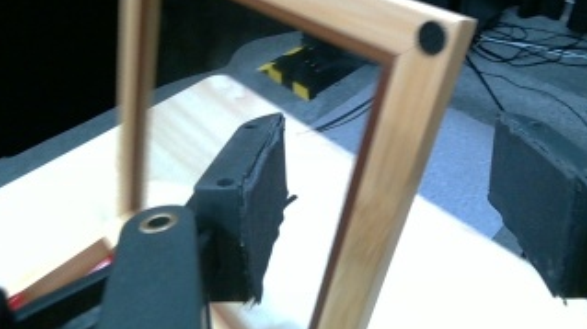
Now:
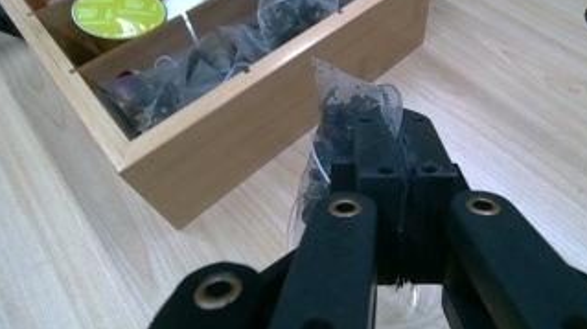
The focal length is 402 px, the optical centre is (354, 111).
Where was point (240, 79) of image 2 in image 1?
out of view
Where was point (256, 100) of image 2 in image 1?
out of view
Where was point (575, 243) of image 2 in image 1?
out of view
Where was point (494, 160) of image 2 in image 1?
out of view
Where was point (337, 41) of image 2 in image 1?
out of view
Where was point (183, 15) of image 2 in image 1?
out of view
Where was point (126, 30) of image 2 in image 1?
out of view
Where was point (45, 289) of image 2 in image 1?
out of view
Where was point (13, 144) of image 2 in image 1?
out of view
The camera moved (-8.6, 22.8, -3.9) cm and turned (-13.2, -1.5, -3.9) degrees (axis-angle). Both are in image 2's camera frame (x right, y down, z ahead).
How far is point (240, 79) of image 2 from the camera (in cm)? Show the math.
In image 1: out of view, so can't triangulate
Depth by eye ≈ 21.4 cm
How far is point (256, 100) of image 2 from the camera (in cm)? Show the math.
In image 1: out of view, so can't triangulate
Depth by eye ≈ 22.3 cm
